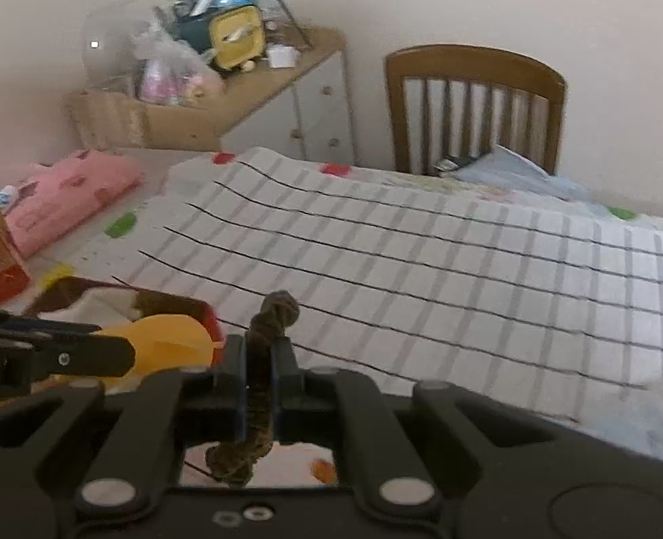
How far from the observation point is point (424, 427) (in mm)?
85

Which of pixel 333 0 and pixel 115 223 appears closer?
pixel 115 223

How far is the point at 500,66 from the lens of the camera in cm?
101.6

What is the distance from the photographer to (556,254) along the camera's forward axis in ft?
1.650

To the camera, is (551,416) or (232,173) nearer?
(551,416)

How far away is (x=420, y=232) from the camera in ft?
1.837

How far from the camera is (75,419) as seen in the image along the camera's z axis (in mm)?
71

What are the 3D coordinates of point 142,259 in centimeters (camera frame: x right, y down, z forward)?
(-21.8, -1.0, 55.9)

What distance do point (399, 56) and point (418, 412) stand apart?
3.840 ft

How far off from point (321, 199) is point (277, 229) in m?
0.078

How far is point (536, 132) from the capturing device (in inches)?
41.89

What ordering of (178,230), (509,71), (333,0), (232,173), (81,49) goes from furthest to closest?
(333,0) > (509,71) > (81,49) > (232,173) > (178,230)

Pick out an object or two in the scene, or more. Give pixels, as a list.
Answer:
- brown braided ring (267, 391)
- duck (165, 340)
- red box (195, 310)

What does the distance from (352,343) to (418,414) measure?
356 mm

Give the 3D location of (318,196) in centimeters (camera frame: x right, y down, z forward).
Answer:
(-1.6, -9.2, 63.8)

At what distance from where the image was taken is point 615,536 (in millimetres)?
47

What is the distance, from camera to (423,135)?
1.261 meters

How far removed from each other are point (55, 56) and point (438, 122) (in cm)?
92.1
